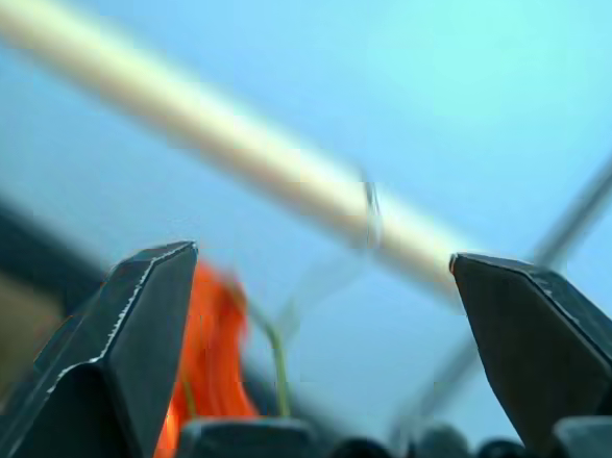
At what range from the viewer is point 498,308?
87 millimetres

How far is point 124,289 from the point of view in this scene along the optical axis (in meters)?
0.07

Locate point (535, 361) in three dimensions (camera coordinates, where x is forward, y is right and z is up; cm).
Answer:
(7.5, 4.1, -2.4)

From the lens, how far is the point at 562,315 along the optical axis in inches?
2.70

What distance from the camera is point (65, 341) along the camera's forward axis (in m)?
0.06

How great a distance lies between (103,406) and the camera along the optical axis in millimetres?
60

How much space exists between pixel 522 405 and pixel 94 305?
8.0cm

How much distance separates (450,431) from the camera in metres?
0.06

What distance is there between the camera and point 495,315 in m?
0.09

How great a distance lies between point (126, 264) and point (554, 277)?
8.1cm

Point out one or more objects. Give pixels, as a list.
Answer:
- wire hanger [370,214]
- orange fabric [214,349]

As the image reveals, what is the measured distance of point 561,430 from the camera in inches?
2.03

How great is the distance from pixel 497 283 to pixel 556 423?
2.8cm

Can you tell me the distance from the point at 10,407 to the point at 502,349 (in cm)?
8.5

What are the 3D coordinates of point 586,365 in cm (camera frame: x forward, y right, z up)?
(6.4, 4.3, -2.1)
